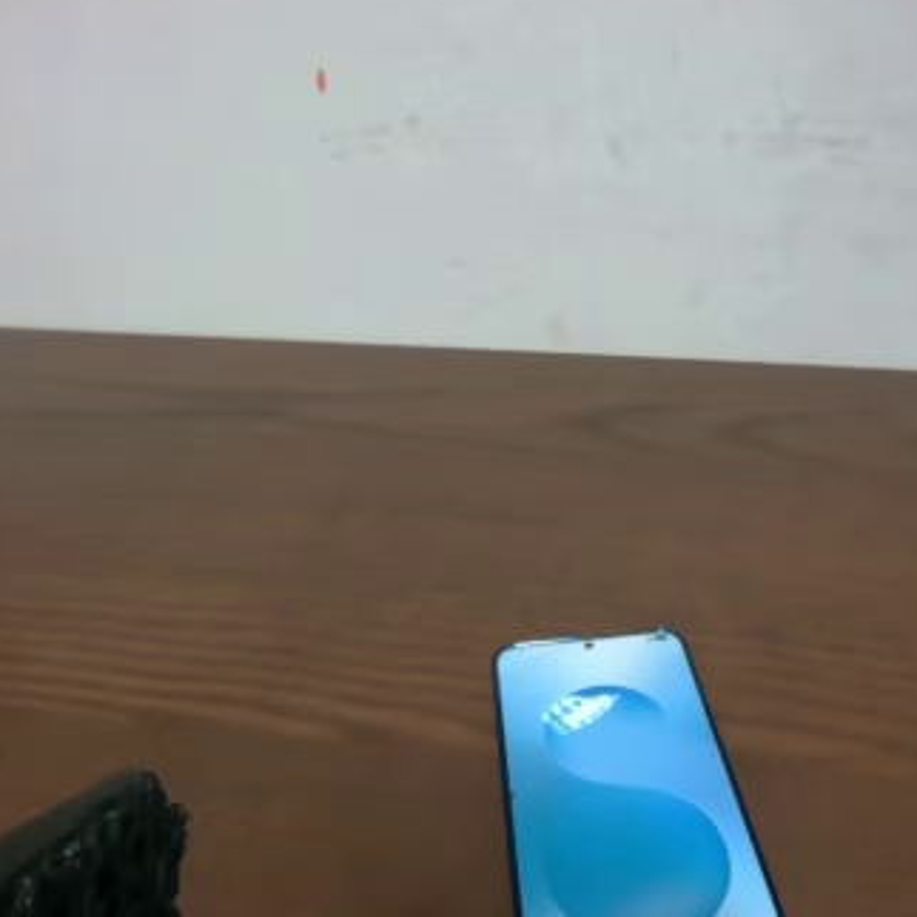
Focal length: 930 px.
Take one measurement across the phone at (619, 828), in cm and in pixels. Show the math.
Actual span ≈ 7.3 cm
Edges: (511, 839), (744, 816)
Span in pixels = √((744 − 511)² + (839 − 816)²) = 234 px
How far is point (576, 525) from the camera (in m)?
0.445
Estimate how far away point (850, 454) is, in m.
0.508
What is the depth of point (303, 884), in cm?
27.6
